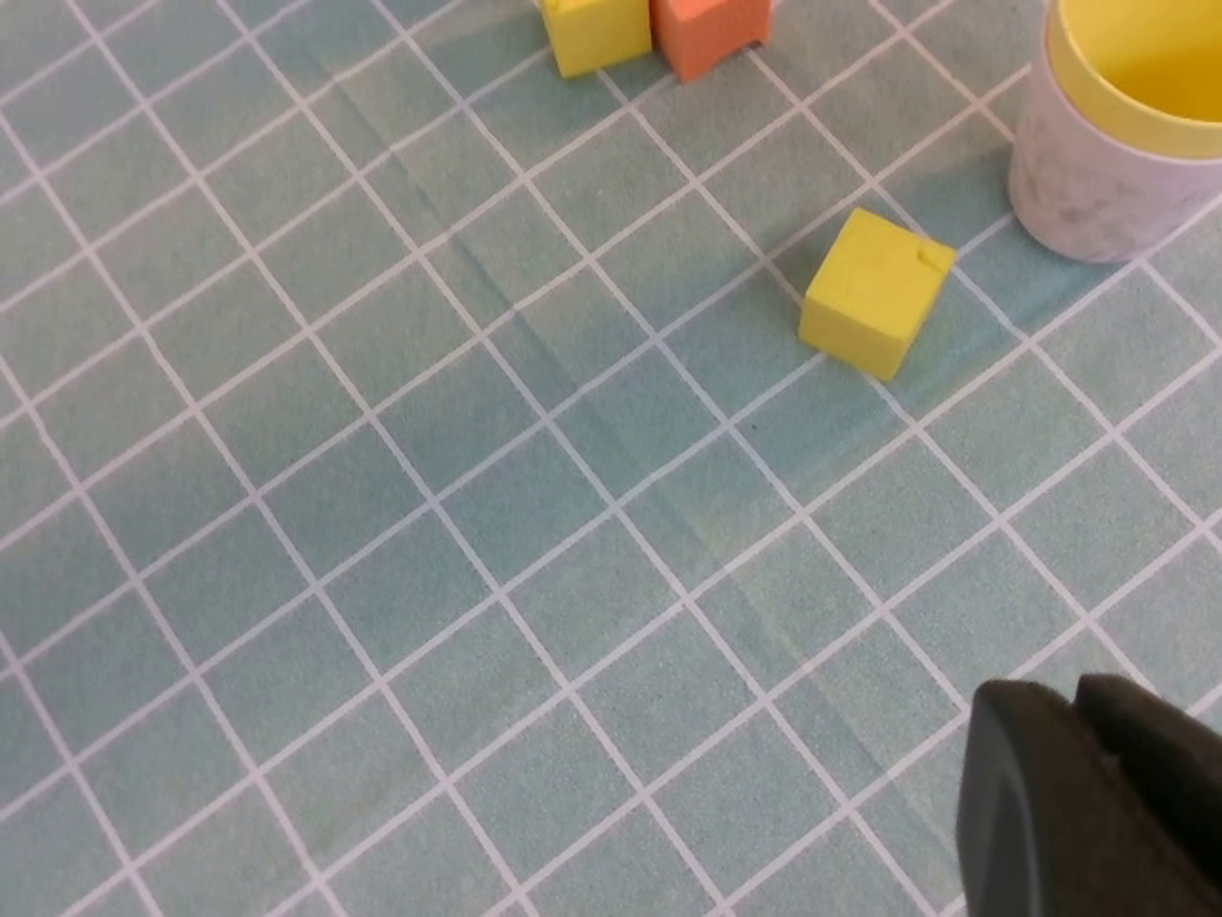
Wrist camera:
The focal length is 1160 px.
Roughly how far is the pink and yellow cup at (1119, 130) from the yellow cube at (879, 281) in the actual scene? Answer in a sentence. As the crow flies, the pink and yellow cup at (1119, 130) to the yellow cube at (879, 281) is 7.8 centimeters.
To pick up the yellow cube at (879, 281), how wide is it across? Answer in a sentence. The real width of the yellow cube at (879, 281) is roughly 3.6 centimeters.
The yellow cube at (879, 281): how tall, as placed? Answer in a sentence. The yellow cube at (879, 281) stands 3.6 centimeters high.
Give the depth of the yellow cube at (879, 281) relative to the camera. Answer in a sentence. The distance from the camera to the yellow cube at (879, 281) is 35.9 centimeters.
